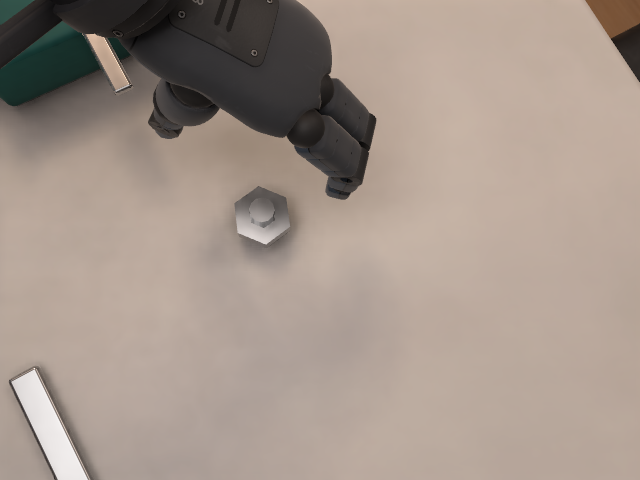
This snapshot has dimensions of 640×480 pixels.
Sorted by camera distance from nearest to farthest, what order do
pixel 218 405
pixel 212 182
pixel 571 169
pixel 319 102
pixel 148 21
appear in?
pixel 148 21, pixel 319 102, pixel 218 405, pixel 212 182, pixel 571 169

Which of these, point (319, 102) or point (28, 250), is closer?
point (319, 102)

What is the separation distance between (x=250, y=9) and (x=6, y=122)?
245 mm

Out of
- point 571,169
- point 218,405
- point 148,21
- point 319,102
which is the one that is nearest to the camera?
point 148,21

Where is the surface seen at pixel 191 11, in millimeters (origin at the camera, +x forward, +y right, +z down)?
(199, -48, -85)

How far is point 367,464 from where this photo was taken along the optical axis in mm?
351

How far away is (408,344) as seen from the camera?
0.367 meters

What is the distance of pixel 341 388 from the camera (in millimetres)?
358

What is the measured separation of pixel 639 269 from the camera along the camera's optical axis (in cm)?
39.2

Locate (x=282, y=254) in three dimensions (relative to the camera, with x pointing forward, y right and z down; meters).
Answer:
(0.370, -0.026, 0.010)

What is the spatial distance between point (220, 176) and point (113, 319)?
120 mm

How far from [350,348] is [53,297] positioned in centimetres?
20.0

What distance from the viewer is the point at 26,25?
0.178m

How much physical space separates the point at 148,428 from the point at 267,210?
0.159 meters

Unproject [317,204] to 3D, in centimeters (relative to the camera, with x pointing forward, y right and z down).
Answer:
(37.8, -0.2, -2.5)

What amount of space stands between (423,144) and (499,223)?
0.262 feet

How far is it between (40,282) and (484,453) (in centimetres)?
31.7

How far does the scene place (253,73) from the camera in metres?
0.215

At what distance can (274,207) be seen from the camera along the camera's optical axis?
1.166 ft

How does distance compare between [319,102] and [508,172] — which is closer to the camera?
[319,102]

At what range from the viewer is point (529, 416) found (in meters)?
0.366

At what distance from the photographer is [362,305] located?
369 mm
